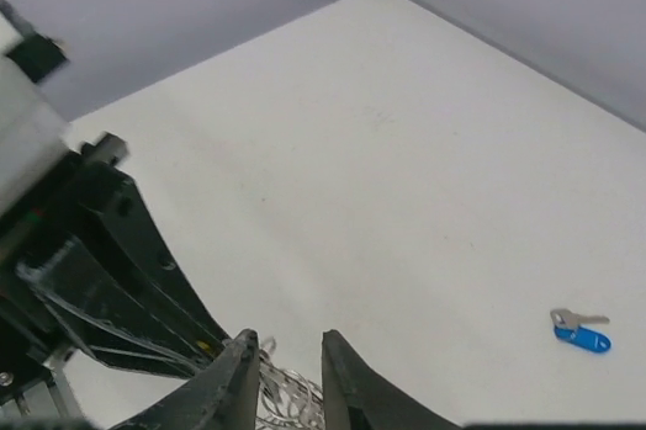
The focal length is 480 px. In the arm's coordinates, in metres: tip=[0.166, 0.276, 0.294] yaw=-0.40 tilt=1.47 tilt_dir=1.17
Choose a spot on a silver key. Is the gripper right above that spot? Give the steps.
Silver key: at (566, 319)
Going straight down, the gripper lands at: (303, 412)
Error right in the picture ≈ 0.238 m
Error up in the picture ≈ 0.151 m
Picture right, in the arm's axes = (cos(yaw), sin(yaw)) = (cos(-0.40), sin(-0.40)) = (0.921, -0.389)
Picture up, in the arm's axes = (-sin(yaw), cos(yaw)) = (0.389, 0.921)
Move = error right × picture right + error up × picture up = 0.238 × (0.921, -0.389) + 0.151 × (0.389, 0.921) = (0.278, 0.046) m
Goal = tip + move = (0.166, 0.276) + (0.278, 0.046) = (0.444, 0.322) m
Length of the move = √(0.278² + 0.046²) = 0.282 m
Lined up (within 0.02 m)? 0.282 ≥ 0.02, so no
